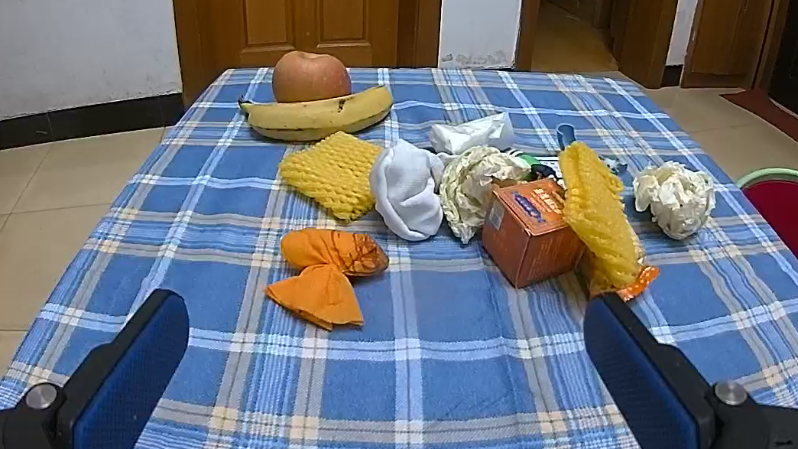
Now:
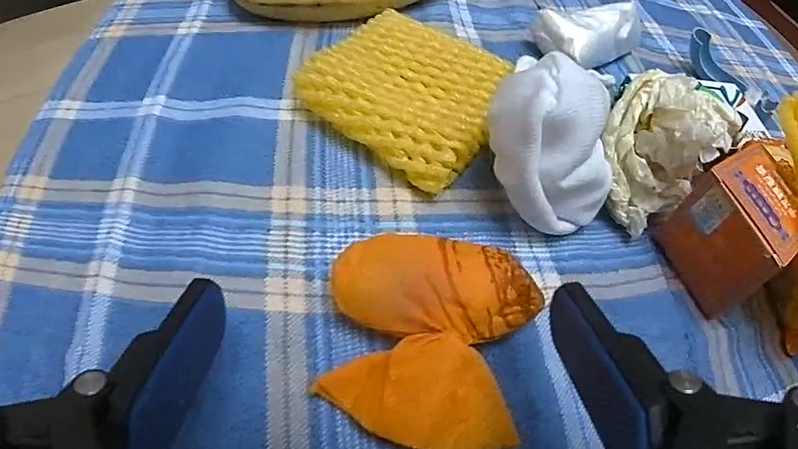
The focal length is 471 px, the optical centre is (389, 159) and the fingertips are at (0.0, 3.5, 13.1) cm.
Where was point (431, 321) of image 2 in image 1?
[322, 258]
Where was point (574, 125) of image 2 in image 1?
[403, 172]
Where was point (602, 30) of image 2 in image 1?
[476, 134]
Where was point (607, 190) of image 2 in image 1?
[439, 212]
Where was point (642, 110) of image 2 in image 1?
[462, 167]
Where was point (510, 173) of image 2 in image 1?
[376, 202]
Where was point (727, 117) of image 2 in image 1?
[514, 164]
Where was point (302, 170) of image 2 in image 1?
[280, 211]
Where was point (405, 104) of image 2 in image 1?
[336, 177]
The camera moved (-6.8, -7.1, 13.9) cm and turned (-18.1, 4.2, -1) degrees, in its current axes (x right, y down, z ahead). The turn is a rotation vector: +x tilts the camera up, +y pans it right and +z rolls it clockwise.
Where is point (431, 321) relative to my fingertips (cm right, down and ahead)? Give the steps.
In image 1: (322, 258)
Lens distortion: small
Corrected for the turn = (322, 258) rotated by (18.1, -4.2, 1) degrees = (287, 106)
Parallax in y = 106 - 321 = -215 px
Pixels from centre = 106 - 159 = -53 px
Depth = (focal length × move down - pixels from centre × move ahead) / parallax = (471 × (-7.1) - (-53) × 13.9) / (-215) = (-3344.1 - (-736.7)) / (-215) = -2607.4 / (-215) = 12.1 cm
Right of the camera ≈ 1.1 cm
Down from the camera ≈ 4.4 cm
From the fingertips = (right, down, depth) - fingertips = (1.1, 4.4, 12.1) - (0.0, 3.5, 13.1) = (1.1, 0.9, -1.0) cm
Is that point where the fingertips would close? yes
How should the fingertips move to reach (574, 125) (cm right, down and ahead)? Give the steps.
In image 1: (403, 172)
Lens distortion: small
Corrected for the turn = (403, 172) rotated by (18.1, -4.2, 1) degrees = (369, 19)
Parallax in x = 369 - 574 = -205 px
Pixels from centre = 369 - 389 = -20 px
Depth = (focal length × move right - pixels from centre × move ahead) / parallax = (471 × (-6.8) - (-20) × 13.9) / (-205) = (-3202.8 - (-278)) / (-205) = -2924.8 / (-205) = 14.3 cm
Right of the camera ≈ 5.9 cm
Down from the camera ≈ -1.1 cm
From the fingertips = (right, down, depth) - fingertips = (5.9, -1.1, 14.3) - (0.0, 3.5, 13.1) = (5.9, -4.6, 1.2) cm
Is that point where the fingertips would close? no
